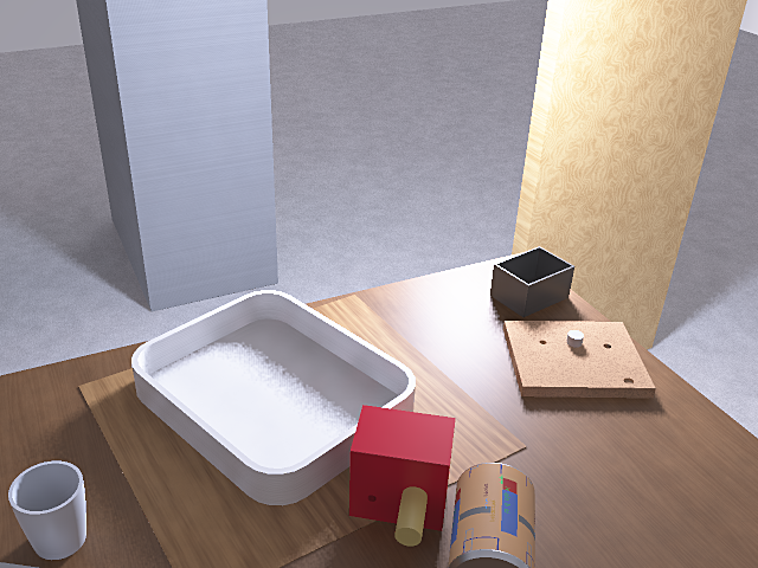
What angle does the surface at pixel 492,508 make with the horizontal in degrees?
8°
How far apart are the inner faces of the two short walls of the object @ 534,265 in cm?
8 cm
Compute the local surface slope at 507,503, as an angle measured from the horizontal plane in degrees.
13°
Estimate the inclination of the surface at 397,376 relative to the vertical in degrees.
0°
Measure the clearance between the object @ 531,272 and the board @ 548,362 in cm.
3 cm
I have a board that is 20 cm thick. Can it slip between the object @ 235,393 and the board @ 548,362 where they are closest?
nope
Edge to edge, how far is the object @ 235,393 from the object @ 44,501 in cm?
13 cm
